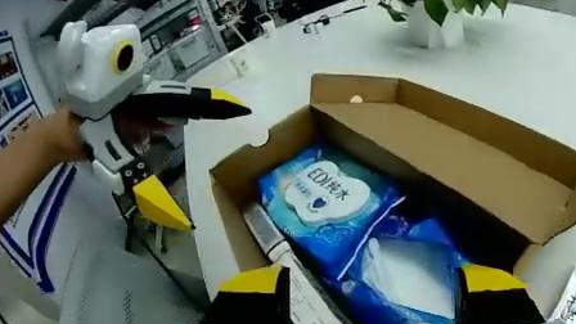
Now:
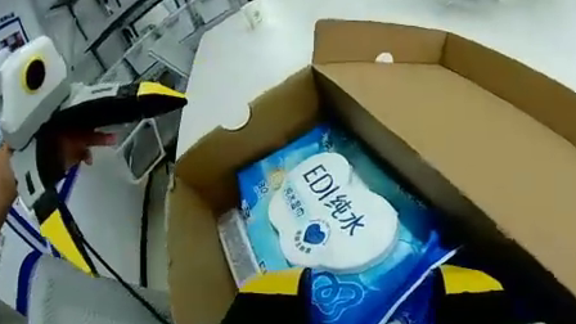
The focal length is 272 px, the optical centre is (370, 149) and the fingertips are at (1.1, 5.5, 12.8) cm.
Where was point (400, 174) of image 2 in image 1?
[372, 165]
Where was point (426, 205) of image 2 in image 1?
[387, 178]
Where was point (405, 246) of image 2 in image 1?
[376, 204]
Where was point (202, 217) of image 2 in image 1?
[232, 210]
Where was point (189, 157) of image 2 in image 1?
[224, 166]
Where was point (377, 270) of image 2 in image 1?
[359, 217]
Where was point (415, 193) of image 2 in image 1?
[381, 173]
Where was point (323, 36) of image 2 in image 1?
[317, 85]
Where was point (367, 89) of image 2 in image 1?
[348, 118]
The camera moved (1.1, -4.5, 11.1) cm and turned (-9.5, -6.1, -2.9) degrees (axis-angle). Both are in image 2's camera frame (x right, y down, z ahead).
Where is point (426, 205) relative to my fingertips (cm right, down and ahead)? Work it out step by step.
Same point in image 1: (387, 178)
Lens distortion: small
Without the rotation = (387, 178) rotated by (9.5, 6.1, 2.9) degrees = (416, 134)
Shift in y = 134 - 205 = -71 px
Pixels from centre = 134 - 149 = -15 px
Depth = (focal length * move down - pixels from centre * move ahead) / shift = (272 * (-4.5) - (-15) * 11.1) / (-71) = (-1224 - (-166.5)) / (-71) = -1057.5 / (-71) = 14.9 cm
Right of the camera = (x - centre x) * depth / focal length = (426 - 370) * 14.9 / 272 = 3.1 cm
Down from the camera = (y - centre y) * depth / focal length = (205 - 149) * 14.9 / 272 = 3.1 cm
From the fingertips = (right, down, depth) - fingertips = (3.1, 3.1, 14.9) - (1.1, 5.5, 12.8) = (2.0, -2.4, 2.1) cm
If I closed now, would that point be between the fingertips? no
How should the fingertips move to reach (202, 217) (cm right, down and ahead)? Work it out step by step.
Same point in image 1: (232, 210)
Lens distortion: too large to triangulate
Depth by eye ~ 19.0 cm
Right of the camera ~ -14.0 cm
Down from the camera ~ 5.7 cm
From the fingertips = (right, down, depth) - fingertips = (-14.0, 5.7, 19.0) - (1.1, 5.5, 12.8) = (-15.1, 0.2, 6.2) cm
If I closed now, would that point be between the fingertips? no
